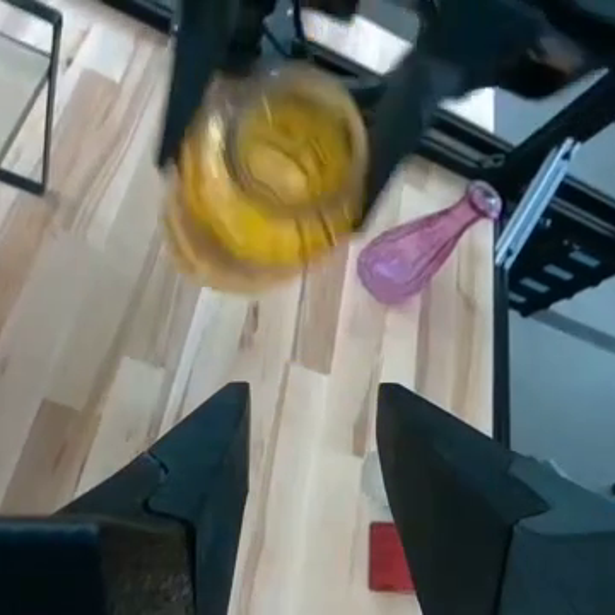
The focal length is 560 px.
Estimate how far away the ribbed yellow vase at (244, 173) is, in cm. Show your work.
True size: about 5.2 cm
Edges: (179, 159), (359, 198)
Apparent size = sqrt((359 - 179)^2 + (198 - 159)^2) = 184 px
Depth = focal length * true size / apparent size = 560 * 5.2 / 184 = 15.8 cm
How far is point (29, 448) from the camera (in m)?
0.381
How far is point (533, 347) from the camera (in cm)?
177.1
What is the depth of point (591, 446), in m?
1.710
